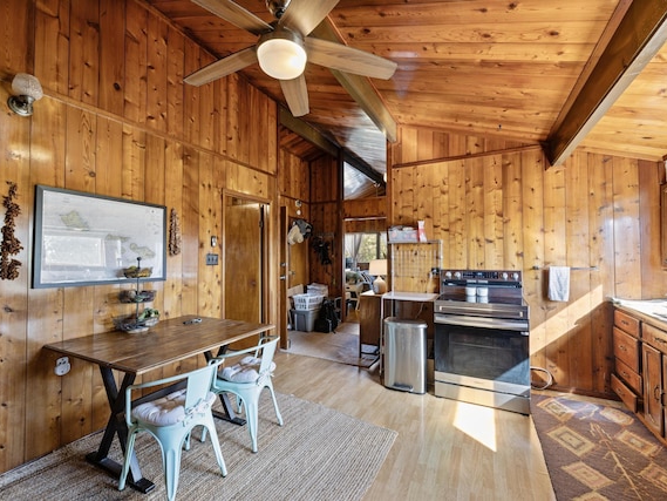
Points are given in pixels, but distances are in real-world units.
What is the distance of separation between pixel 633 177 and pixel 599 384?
6.55ft

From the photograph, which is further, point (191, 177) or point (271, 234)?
point (271, 234)

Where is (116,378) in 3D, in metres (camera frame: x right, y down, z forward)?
(-1.77, 1.05, 2.50)

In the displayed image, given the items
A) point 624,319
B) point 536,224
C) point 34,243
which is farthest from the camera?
point 536,224

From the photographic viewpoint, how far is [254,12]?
101 inches

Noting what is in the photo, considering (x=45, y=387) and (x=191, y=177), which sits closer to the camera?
(x=45, y=387)

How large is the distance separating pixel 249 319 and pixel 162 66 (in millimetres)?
2981

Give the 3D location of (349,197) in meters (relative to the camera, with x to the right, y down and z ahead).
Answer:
(0.36, -1.16, 6.75)

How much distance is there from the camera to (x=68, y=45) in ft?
7.27

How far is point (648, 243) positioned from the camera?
2.84m

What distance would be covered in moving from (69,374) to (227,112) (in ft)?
9.61

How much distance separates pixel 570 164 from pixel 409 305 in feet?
7.26

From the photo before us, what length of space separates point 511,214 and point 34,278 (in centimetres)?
414

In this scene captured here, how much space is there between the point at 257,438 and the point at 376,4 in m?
3.05

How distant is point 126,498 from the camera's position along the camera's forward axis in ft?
5.59

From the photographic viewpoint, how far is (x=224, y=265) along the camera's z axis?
3541mm

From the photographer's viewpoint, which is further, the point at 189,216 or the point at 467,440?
the point at 189,216

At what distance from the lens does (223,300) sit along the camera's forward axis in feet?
11.4

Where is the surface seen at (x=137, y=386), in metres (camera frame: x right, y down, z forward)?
(-1.00, 0.69, 1.56)

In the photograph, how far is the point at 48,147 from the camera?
210 cm

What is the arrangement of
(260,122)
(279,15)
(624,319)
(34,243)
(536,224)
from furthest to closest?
(260,122) → (536,224) → (624,319) → (34,243) → (279,15)

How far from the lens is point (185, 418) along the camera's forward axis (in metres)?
1.69

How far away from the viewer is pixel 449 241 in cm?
356
